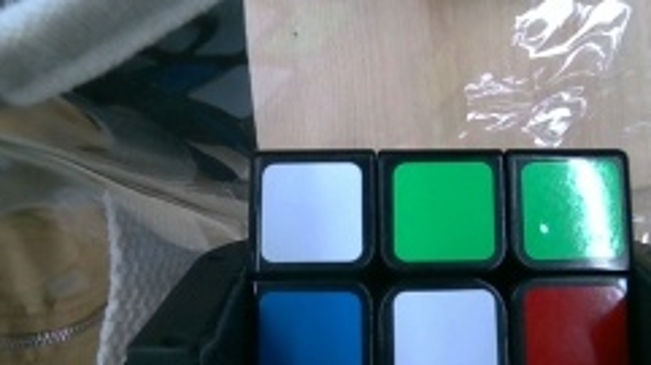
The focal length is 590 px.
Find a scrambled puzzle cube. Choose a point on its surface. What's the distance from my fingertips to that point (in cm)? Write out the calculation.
Where the fingertips would meet: at (426, 269), depth ≈ 11.2 cm
Scrambled puzzle cube: at (444, 347), depth ≈ 8.8 cm
Forward = object depth - fingertip depth = 8.8 - 11.2 = -2.4 cm
Right of the fingertips ≈ 0.1 cm
Down from the fingertips ≈ 1.0 cm
Distance = sqrt(forward^2 + right^2 + down^2) = sqrt((-2.4)^2 + 0.1^2 + 1.0^2) = 2.6 cm
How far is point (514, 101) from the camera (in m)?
0.255
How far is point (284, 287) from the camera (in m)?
0.089
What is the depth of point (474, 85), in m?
0.256
